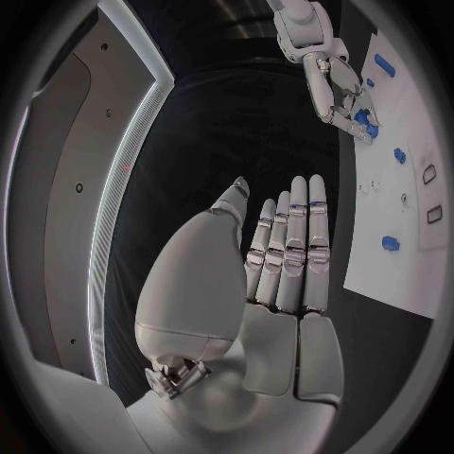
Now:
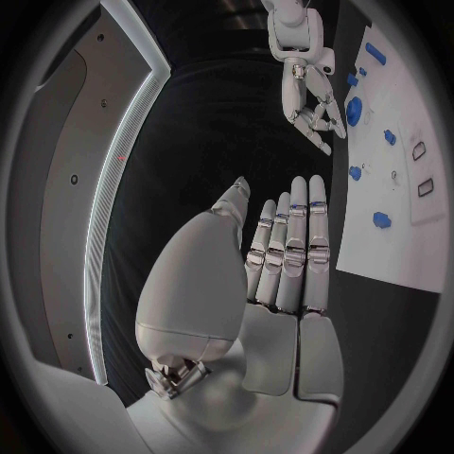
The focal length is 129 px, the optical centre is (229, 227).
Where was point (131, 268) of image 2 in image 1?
[135, 278]
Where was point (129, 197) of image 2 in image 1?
[133, 206]
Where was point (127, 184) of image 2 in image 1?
[131, 194]
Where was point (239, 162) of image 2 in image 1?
[244, 174]
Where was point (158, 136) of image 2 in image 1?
[162, 147]
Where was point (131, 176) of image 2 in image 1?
[136, 186]
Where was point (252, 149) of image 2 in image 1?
[256, 161]
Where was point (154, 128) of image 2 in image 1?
[159, 138]
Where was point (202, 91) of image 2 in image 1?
[206, 101]
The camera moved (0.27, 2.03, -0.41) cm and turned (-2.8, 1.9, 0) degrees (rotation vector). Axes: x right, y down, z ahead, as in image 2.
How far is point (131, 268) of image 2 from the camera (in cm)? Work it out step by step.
Same point in image 1: (135, 278)
Lens distortion: too large to triangulate
Depth by eye ~ 75.4 cm
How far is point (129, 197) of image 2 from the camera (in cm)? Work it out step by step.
Same point in image 1: (133, 206)
Lens distortion: too large to triangulate
Depth by eye ~ 85.6 cm
